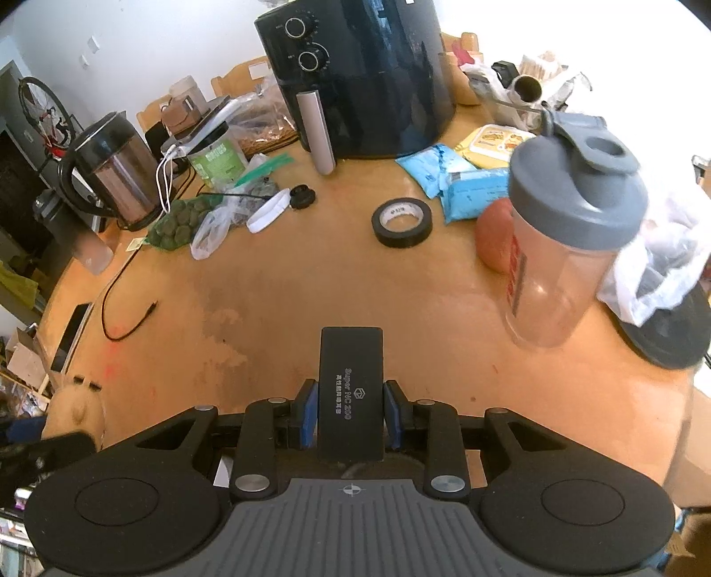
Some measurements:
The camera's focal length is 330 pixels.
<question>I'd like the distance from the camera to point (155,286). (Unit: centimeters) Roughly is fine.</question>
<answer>about 48 cm</answer>
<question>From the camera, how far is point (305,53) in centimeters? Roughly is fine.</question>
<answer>about 34 cm</answer>
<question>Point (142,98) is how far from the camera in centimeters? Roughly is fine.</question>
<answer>about 105 cm</answer>
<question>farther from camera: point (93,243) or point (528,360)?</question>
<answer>point (93,243)</answer>
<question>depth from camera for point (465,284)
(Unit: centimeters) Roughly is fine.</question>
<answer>about 33 cm</answer>
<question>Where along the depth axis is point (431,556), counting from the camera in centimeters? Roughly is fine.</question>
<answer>about 4 cm</answer>
